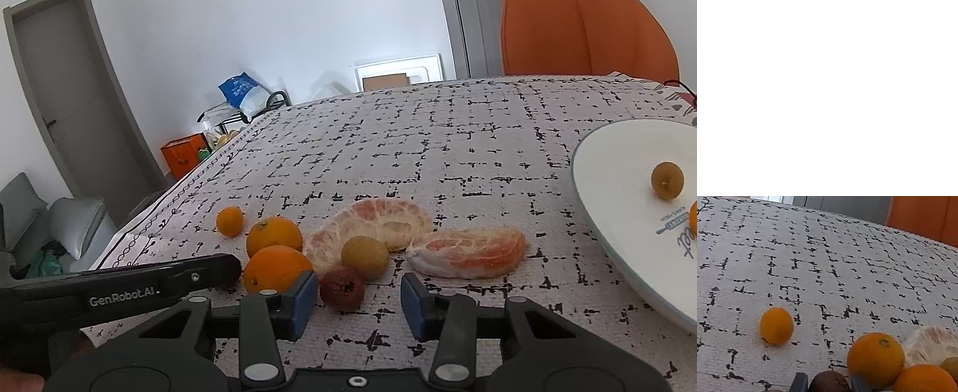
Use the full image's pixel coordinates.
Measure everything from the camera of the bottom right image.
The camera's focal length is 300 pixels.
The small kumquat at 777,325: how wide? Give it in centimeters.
Roughly 2.4 cm.
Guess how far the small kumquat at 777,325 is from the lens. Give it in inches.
Somewhere near 7.6 in.
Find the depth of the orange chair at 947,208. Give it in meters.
I'd say 0.814 m.
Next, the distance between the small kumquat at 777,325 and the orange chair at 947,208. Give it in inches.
Roughly 31.5 in.
